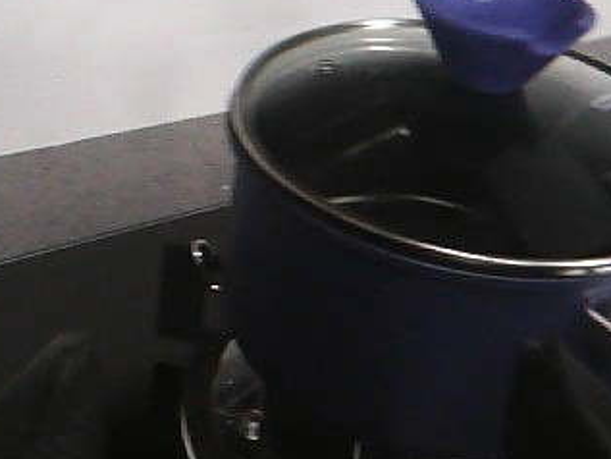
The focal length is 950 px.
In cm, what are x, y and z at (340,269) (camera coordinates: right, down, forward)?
(1.0, 1.1, 27.9)

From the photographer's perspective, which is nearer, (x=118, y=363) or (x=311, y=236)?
(x=311, y=236)

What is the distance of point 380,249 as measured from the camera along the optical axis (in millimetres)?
266

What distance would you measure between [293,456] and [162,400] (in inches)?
2.66

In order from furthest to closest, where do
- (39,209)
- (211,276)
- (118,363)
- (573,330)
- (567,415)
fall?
1. (39,209)
2. (118,363)
3. (211,276)
4. (573,330)
5. (567,415)

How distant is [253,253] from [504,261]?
89 mm

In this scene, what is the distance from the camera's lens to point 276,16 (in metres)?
0.58

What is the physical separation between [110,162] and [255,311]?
0.26 metres

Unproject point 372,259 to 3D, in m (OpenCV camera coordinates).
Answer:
(0.019, 0.008, 0.270)

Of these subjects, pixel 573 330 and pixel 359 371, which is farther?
pixel 359 371

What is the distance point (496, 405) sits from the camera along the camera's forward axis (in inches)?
11.65

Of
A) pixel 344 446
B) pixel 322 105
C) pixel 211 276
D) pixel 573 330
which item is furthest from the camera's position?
pixel 211 276

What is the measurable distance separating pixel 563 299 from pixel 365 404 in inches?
2.90

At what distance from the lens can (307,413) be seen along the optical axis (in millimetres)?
325

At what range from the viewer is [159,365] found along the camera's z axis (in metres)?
0.43

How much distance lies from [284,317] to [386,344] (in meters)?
0.04

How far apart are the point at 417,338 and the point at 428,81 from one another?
0.09 m

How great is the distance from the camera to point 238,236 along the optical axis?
1.067 feet

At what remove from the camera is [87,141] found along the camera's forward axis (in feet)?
1.84

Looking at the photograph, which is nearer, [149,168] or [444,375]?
[444,375]

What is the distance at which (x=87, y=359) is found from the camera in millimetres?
102

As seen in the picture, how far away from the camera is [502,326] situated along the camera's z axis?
0.895ft

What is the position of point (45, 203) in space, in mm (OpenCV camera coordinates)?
(-139, -14, 511)
